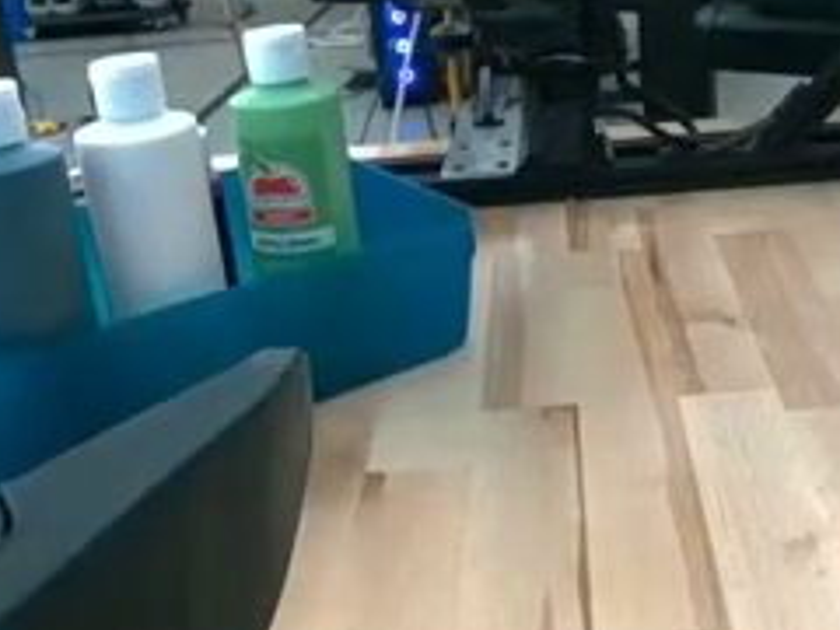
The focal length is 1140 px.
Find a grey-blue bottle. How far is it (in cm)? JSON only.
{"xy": [5, 208], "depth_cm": 42.0}
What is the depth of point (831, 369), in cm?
41.7
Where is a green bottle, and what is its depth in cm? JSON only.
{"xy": [299, 197], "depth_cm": 48.0}
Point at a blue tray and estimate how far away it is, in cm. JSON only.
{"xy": [369, 313], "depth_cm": 44.8}
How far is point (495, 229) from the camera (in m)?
0.548
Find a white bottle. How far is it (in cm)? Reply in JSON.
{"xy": [145, 159], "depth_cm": 44.8}
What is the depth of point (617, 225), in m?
0.543
